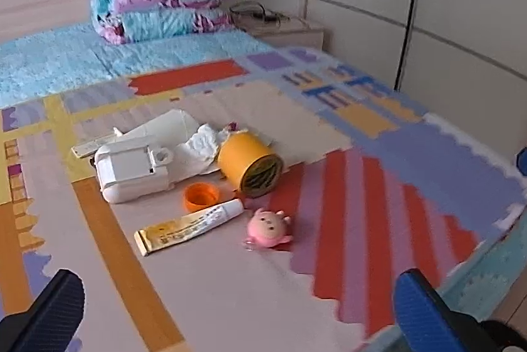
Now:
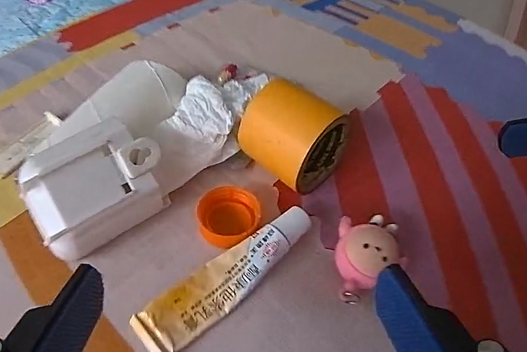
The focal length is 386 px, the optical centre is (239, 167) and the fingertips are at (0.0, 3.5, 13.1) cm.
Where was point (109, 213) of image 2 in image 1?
[139, 180]
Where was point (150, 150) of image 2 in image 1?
[167, 155]
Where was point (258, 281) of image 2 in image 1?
[206, 230]
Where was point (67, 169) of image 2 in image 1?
[123, 154]
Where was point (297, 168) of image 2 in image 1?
[240, 179]
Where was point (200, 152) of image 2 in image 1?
[195, 164]
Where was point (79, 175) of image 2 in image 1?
[128, 158]
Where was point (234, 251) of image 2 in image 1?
[197, 213]
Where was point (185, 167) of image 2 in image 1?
[185, 170]
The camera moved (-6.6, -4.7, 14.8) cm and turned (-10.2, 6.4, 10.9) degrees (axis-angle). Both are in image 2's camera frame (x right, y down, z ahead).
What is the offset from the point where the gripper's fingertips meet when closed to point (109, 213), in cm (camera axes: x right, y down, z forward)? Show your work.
Match in image 1: (139, 180)
Lens distortion: small
Corrected for the turn = (139, 180) rotated by (10.2, -6.4, -10.9) degrees = (89, 134)
Shift in y = 134 - 213 = -79 px
Pixels from centre = 134 - 167 = -33 px
Depth = (focal length * move down - pixels from centre * move ahead) / shift = (386 * (-4.7) - (-33) * 14.8) / (-79) = (-1814.2 - (-488.4)) / (-79) = -1325.8 / (-79) = 16.8 cm
Right of the camera ~ -5.9 cm
Down from the camera ~ 2.1 cm
Offset = (right, down, depth) - fingertips = (-5.9, 2.1, 16.8) - (0.0, 3.5, 13.1) = (-5.9, -1.4, 3.7) cm
Between the fingers? no
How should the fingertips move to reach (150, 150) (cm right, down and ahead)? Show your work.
Match in image 1: (167, 155)
Lens distortion: small
Corrected for the turn = (167, 155) rotated by (10.2, -6.4, -10.9) degrees = (112, 103)
Shift in y = 103 - 150 = -47 px
Pixels from centre = 103 - 167 = -64 px
Depth = (focal length * move down - pixels from centre * move ahead) / shift = (386 * (-4.7) - (-64) * 14.8) / (-47) = (-1814.2 - (-947.2)) / (-47) = -867 / (-47) = 18.4 cm
Right of the camera = (x - centre x) * depth / focal length = (150 - 239) * 18.4 / 386 = -4.2 cm
Down from the camera = (y - centre y) * depth / focal length = (150 - 167) * 18.4 / 386 = -0.8 cm
Offset = (right, down, depth) - fingertips = (-4.2, -0.8, 18.4) - (0.0, 3.5, 13.1) = (-4.2, -4.3, 5.3) cm
Between the fingers? no
